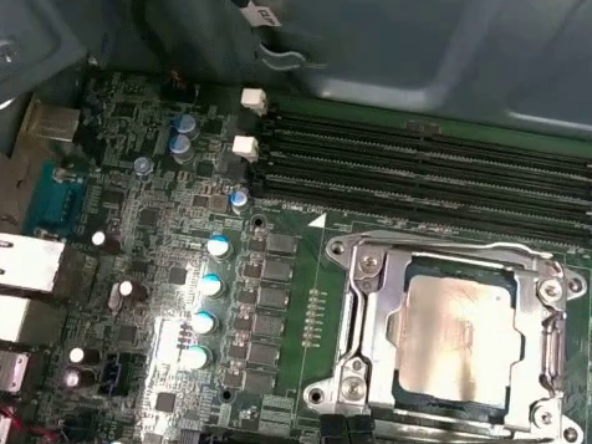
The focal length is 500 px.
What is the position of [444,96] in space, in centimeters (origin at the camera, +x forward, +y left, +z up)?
(19.6, -5.9, 5.0)

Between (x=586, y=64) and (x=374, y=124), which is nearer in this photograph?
(x=586, y=64)

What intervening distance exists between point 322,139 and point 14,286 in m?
0.12

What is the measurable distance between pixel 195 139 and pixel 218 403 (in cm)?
10.3

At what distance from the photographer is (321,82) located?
0.20 m

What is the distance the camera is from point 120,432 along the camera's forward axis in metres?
0.17

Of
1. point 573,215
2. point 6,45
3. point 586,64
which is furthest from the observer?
point 573,215

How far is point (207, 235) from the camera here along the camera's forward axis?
7.60 inches

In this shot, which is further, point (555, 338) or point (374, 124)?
point (374, 124)

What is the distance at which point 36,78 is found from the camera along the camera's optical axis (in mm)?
156

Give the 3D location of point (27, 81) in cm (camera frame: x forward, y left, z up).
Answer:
(15.5, 8.2, 4.3)

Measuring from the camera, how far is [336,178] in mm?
197

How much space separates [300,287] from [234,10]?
0.328 feet

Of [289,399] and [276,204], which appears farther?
[276,204]

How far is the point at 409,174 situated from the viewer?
19.8 cm

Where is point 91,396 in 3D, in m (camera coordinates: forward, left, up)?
(0.177, 0.074, -0.063)

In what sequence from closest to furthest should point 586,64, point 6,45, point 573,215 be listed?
point 6,45, point 586,64, point 573,215

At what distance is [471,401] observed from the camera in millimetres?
169

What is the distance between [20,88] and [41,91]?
0.02 m

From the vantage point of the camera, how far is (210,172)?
0.20 meters

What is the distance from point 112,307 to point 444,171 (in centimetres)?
13.8

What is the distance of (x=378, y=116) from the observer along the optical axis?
205mm

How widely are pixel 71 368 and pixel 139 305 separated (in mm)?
31
